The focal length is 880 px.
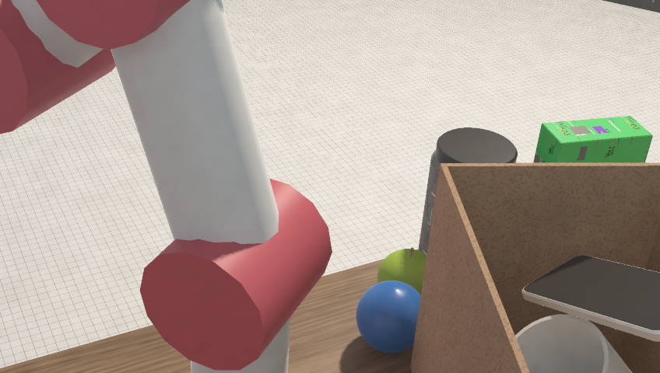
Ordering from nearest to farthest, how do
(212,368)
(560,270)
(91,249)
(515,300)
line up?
(212,368)
(560,270)
(515,300)
(91,249)

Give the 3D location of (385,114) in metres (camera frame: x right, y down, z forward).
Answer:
(0.165, -0.213, 2.601)

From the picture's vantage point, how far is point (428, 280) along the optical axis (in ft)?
2.412

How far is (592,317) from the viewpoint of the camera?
2.012 ft

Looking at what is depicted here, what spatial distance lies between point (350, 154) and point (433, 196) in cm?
152.8

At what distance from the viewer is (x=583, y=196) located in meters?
0.718

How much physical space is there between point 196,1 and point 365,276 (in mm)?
475

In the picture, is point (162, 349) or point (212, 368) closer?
point (212, 368)

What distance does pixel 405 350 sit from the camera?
0.807 metres

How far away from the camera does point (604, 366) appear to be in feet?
1.947

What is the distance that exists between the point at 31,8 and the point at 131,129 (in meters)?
1.959

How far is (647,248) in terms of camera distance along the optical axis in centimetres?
75.5

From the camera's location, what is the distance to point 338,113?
2592 mm

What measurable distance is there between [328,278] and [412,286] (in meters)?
0.106

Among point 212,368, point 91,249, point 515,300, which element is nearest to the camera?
point 212,368

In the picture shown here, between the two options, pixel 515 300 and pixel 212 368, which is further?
pixel 515 300

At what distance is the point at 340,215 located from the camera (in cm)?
214.6

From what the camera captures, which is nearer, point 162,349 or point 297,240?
point 297,240

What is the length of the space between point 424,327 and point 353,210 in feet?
4.649

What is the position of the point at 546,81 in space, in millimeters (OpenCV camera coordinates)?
(704, -340, 2855)

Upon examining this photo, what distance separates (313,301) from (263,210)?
1.074 feet

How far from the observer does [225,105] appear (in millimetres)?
530

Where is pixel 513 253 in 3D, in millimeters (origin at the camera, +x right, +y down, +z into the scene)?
(155, 57, 743)
